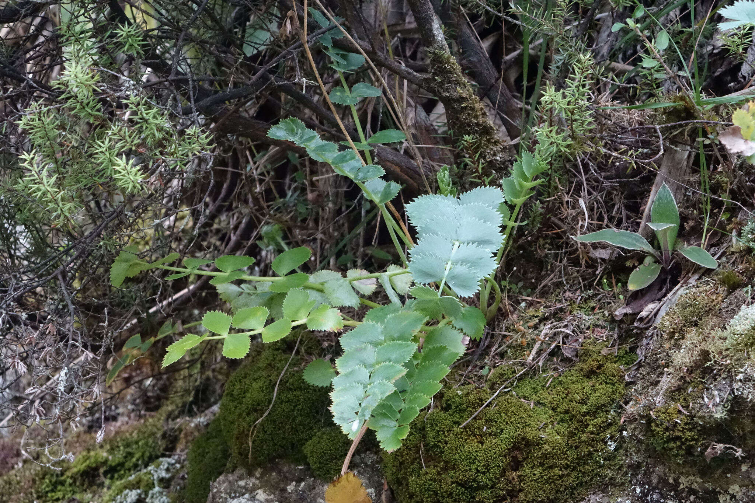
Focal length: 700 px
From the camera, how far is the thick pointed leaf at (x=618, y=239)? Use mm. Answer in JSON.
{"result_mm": 517}
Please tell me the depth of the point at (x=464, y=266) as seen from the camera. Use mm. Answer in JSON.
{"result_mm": 473}
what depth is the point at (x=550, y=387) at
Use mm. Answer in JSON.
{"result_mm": 513}
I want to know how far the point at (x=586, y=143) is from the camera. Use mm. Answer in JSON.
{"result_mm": 557}
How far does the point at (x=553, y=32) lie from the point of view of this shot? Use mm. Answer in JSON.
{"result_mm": 562}
